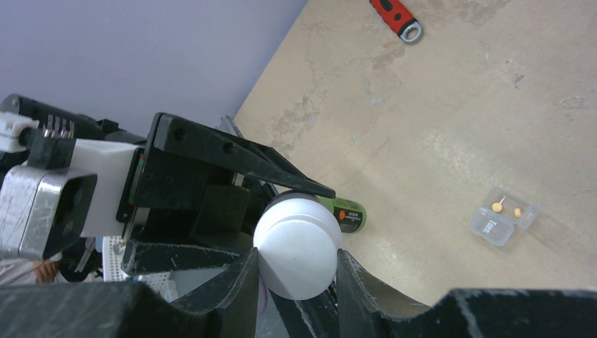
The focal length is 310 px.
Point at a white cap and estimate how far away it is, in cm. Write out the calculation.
Pixel: (297, 237)
Edges: (285, 297), (306, 199)
Size in the image = √((306 − 285)² + (297 − 199)²) = 100 px
Physical size ≈ 4.9 cm
Distance from the camera = focal length × physical size ÷ size in the image = 310 × 4.9 ÷ 100 = 15.2 cm
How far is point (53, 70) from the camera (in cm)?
55.6
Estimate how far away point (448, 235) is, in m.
0.38
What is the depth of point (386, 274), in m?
0.42
